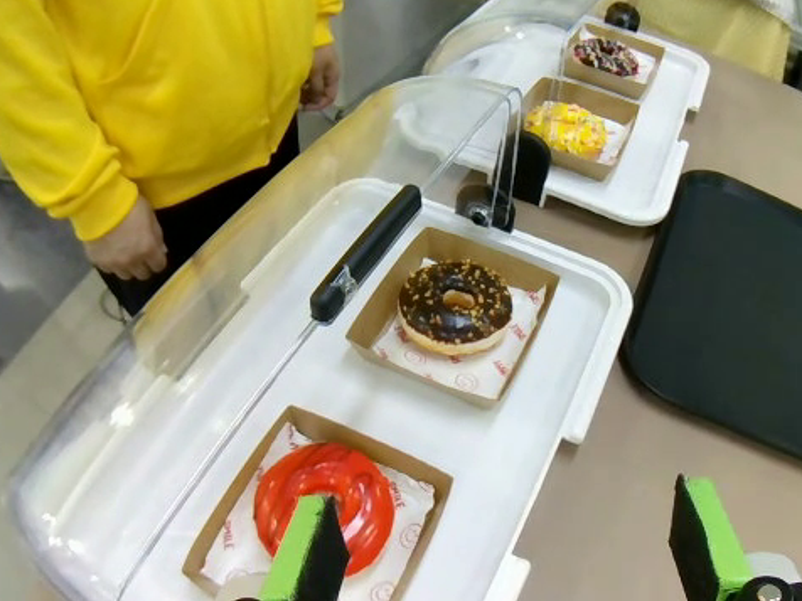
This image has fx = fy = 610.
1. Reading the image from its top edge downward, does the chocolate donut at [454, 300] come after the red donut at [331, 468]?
no
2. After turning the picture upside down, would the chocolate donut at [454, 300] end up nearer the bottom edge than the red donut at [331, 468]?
yes
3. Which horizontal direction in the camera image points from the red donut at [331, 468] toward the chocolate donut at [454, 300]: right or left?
right
